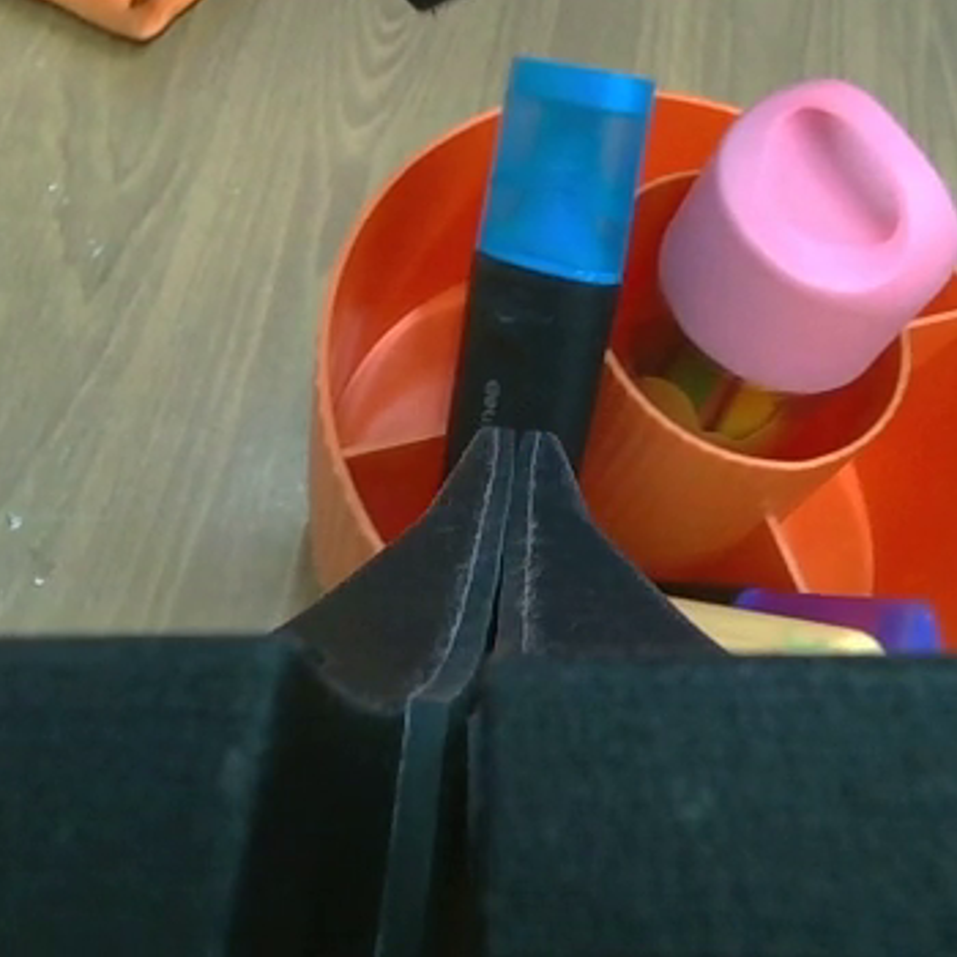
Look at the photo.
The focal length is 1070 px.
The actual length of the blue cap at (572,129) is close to 0.03m.
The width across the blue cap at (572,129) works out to 0.02m.
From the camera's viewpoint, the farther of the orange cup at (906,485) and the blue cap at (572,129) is the orange cup.
